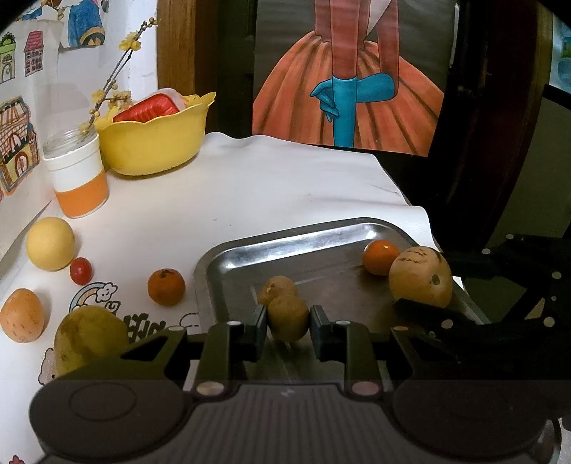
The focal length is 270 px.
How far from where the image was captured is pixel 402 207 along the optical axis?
0.310m

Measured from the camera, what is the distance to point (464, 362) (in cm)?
6.2

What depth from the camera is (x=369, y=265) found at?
221 millimetres

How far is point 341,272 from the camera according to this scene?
227 millimetres

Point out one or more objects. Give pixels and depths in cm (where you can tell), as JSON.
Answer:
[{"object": "orange-banded jar", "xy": [76, 175], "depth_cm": 23.6}, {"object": "yellow round fruit", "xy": [49, 243]}, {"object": "yellow bowl", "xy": [153, 150], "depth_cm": 31.2}, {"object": "greenish pear", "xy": [89, 337], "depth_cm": 10.8}, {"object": "shiny steel tray", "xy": [249, 257], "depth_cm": 23.0}, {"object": "counter", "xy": [271, 186], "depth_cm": 34.8}]

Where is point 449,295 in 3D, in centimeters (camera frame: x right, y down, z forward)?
(11.7, 3.5, 16.5)

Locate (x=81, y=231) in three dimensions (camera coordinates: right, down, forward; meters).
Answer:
(-0.252, -0.021, 0.250)

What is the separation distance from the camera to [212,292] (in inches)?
7.68

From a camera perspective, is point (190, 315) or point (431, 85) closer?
point (190, 315)

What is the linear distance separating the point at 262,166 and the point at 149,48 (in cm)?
36.1

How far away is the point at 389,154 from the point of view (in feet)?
2.590

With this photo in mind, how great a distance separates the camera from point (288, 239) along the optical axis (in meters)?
0.241

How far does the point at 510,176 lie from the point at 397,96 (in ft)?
1.372

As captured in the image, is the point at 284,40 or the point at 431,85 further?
the point at 431,85

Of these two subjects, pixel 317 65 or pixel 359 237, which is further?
pixel 317 65

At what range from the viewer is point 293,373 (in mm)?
156

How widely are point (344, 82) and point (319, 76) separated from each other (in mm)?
74

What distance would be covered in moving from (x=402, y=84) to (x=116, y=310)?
2.802 feet
